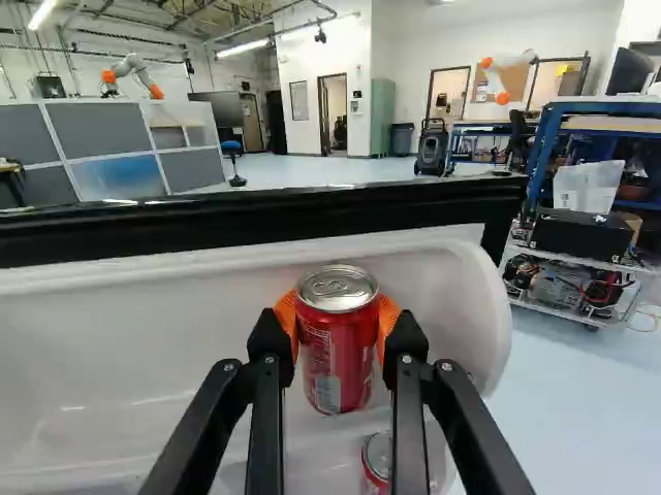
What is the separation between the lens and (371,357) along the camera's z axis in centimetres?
16.9

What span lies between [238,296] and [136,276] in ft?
0.20

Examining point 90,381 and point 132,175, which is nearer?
point 90,381

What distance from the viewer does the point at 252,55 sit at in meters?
7.79

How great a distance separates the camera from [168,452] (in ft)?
0.27

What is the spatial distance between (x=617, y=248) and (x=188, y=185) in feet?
13.76

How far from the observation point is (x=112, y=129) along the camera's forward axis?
259.3cm

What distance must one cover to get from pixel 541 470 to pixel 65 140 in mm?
4038

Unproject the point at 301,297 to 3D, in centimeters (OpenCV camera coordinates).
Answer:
(-2.5, 2.4, 15.2)

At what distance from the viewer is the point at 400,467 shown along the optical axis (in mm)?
81

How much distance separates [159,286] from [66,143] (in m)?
3.54

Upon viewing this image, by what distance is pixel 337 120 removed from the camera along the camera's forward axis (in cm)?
727.5

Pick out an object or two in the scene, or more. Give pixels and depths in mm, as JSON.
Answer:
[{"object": "upright can", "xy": [338, 356], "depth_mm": 153}]

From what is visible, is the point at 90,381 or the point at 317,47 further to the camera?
the point at 317,47

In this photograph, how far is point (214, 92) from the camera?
7.32m

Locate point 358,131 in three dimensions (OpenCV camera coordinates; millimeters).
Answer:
(489, -3541, 6882)

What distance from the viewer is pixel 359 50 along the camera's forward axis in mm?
6029

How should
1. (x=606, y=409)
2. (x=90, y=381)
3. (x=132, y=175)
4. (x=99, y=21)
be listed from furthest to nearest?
(x=99, y=21), (x=132, y=175), (x=606, y=409), (x=90, y=381)
